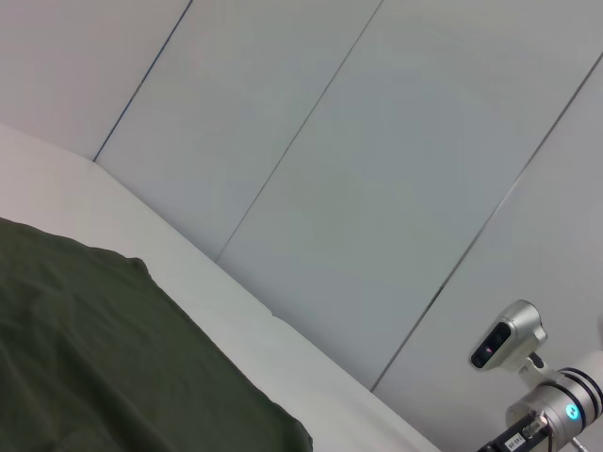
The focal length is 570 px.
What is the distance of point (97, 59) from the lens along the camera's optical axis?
1145mm

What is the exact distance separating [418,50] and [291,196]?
1.126ft

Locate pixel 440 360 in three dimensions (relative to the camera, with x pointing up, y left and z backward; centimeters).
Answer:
(-20.6, -22.9, -91.3)

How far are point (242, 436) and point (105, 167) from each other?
2.941 feet

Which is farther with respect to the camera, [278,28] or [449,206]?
[278,28]

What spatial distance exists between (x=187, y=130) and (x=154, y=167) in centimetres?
10.6

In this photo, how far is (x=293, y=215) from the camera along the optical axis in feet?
3.490

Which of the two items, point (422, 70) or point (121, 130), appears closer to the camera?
point (422, 70)

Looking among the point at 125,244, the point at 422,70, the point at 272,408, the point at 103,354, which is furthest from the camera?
the point at 422,70

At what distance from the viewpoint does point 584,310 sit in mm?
841

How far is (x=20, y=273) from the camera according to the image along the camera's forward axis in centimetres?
54.2

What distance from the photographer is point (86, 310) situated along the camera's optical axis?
1.806 feet

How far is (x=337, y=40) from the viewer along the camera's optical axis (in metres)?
1.086

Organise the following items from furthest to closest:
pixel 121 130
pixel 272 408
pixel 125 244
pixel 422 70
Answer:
pixel 121 130
pixel 422 70
pixel 125 244
pixel 272 408

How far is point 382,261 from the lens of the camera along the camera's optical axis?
3.210 ft

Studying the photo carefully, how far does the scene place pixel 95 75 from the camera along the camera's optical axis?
1.160 meters

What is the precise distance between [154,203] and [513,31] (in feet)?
2.457

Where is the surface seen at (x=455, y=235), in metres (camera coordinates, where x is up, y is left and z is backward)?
(-0.009, -0.260, -0.936)

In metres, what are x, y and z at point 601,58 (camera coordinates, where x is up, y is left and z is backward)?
(0.266, -0.474, -0.897)

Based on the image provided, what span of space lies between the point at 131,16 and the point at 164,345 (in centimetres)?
80.1

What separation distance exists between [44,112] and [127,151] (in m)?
0.184

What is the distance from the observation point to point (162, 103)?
122.7cm

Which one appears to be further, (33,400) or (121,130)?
(121,130)
